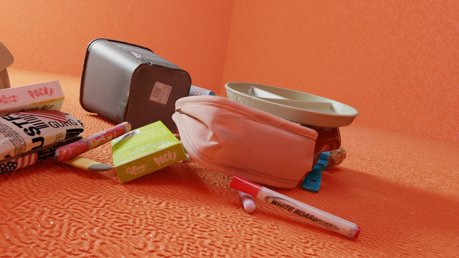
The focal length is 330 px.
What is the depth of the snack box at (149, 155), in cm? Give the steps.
Opposite edges: (113, 165), (179, 140)
True size parallel to the image plane ≈ 10.0 cm
Apparent size = sqrt((179 - 113)^2 + (165 - 140)^2) = 71 px
Distance = focal length * true size / apparent size = 330 * 10.0 / 71 = 46.5 cm
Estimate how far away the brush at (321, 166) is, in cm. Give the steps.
Opposite edges: (341, 146), (306, 190)
True size parallel to the image plane ≈ 10.2 cm
Apparent size = sqrt((341 - 306)^2 + (190 - 146)^2) = 56 px
Distance = focal length * true size / apparent size = 330 * 10.2 / 56 = 60.1 cm
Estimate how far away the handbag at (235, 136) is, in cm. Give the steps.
Opposite edges: (172, 119), (312, 160)
True size parallel to the image plane ≈ 22.9 cm
Apparent size = sqrt((312 - 172)^2 + (160 - 119)^2) = 146 px
Distance = focal length * true size / apparent size = 330 * 22.9 / 146 = 51.8 cm
